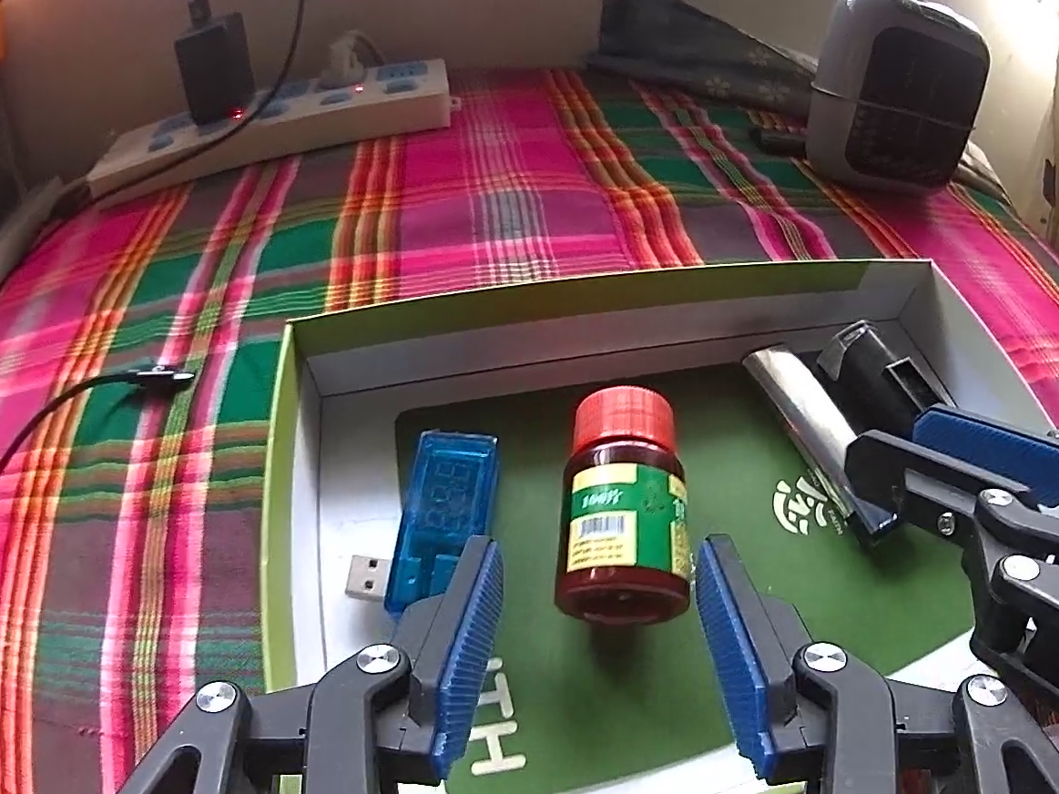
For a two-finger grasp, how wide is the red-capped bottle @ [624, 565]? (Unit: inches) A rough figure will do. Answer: Around 1in.
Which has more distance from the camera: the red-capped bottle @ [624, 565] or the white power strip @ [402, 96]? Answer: The white power strip.
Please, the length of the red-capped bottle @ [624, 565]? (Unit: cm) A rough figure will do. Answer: Around 6cm.
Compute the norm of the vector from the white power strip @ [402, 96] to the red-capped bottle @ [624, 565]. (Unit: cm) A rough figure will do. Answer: Around 30cm.
